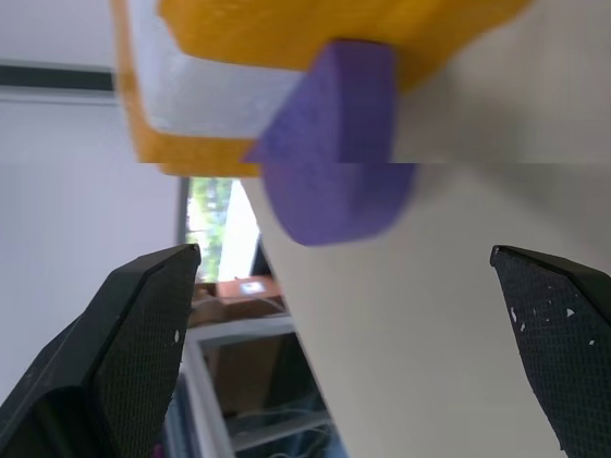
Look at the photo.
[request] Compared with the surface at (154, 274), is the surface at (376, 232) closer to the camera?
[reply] No
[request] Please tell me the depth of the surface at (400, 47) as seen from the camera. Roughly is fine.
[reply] 133 millimeters
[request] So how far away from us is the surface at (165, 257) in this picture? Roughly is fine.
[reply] 86 millimeters
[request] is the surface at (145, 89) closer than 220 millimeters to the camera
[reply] Yes
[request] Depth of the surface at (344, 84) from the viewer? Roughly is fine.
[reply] 124 millimeters
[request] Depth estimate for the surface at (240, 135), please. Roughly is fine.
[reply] 185 millimeters
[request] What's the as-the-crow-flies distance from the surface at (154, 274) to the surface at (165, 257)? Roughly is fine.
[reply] 10 millimeters
